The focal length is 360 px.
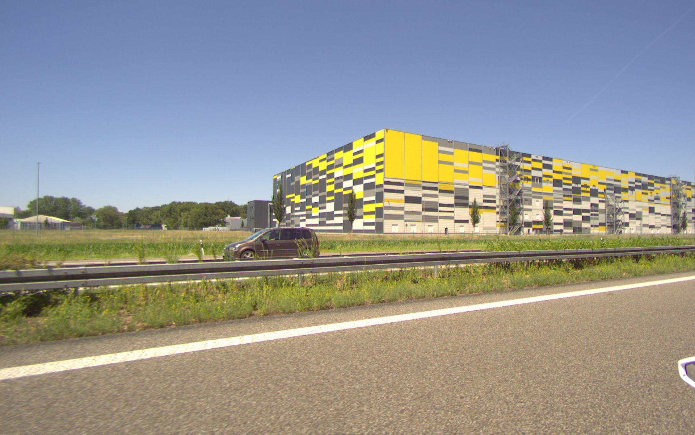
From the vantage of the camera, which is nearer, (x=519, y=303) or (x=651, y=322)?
(x=651, y=322)

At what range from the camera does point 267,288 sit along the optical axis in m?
6.80

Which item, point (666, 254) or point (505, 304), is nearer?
point (505, 304)

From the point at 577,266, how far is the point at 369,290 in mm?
8425

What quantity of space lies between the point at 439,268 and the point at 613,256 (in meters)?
8.02

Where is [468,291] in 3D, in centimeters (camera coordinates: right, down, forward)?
(265, 153, 797)

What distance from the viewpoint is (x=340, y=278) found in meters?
8.82

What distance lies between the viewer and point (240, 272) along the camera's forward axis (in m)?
7.00

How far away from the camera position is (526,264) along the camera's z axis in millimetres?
11436

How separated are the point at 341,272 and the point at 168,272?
3998 mm

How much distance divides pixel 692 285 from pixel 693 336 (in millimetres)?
5666

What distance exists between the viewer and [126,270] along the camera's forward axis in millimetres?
6049

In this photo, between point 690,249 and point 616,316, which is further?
point 690,249

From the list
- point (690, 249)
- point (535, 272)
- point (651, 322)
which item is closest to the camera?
point (651, 322)

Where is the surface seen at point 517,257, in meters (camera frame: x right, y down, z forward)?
(5.26, 1.11, 11.18)

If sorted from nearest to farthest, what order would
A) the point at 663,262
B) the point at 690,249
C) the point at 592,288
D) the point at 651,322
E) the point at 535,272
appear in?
1. the point at 651,322
2. the point at 592,288
3. the point at 535,272
4. the point at 663,262
5. the point at 690,249

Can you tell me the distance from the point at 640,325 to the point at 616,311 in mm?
1066

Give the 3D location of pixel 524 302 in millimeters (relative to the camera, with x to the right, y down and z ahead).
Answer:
(3390, 1530, 6927)

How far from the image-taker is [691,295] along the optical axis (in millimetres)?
7807

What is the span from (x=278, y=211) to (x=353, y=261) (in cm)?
5621

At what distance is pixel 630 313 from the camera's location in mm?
6206

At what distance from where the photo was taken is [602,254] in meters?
14.2

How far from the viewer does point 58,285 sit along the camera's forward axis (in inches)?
220
